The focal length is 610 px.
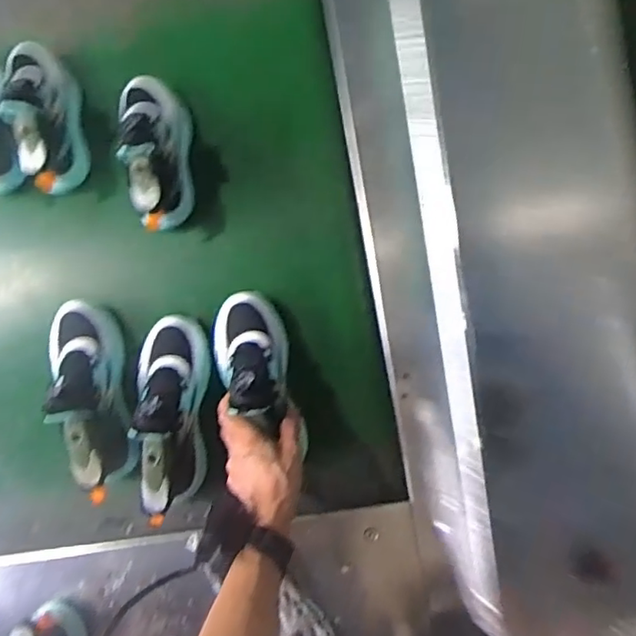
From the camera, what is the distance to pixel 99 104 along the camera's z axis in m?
0.82

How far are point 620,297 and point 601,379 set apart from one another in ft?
0.06

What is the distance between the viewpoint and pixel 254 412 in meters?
0.68

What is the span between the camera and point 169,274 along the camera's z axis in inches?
32.87

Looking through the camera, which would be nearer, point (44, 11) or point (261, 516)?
point (261, 516)

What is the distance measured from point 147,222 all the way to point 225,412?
253 millimetres

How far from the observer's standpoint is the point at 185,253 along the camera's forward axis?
83.0 centimetres

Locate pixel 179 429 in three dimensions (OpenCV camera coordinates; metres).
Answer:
(-0.164, 0.132, 0.723)

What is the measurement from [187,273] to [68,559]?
15.83 inches

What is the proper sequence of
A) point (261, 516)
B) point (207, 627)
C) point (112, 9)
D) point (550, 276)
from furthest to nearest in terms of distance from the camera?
point (112, 9) → point (261, 516) → point (207, 627) → point (550, 276)

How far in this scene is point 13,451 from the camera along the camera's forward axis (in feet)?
2.65

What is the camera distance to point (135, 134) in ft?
2.35

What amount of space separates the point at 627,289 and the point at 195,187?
0.75 m

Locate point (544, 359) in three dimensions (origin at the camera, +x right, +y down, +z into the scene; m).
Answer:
(0.045, 0.008, 0.123)

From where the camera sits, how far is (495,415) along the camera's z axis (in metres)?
0.12

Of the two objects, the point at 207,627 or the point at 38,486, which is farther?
the point at 38,486

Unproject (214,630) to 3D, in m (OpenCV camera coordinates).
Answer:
(-0.090, 0.273, 0.535)

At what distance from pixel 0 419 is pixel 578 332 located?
0.86 meters

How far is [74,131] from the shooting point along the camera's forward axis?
812 mm

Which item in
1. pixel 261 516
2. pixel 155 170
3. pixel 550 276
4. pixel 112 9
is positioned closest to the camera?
pixel 550 276

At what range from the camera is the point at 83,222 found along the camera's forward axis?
0.84 metres

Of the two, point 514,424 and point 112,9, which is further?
point 112,9

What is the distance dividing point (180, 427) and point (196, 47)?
513mm
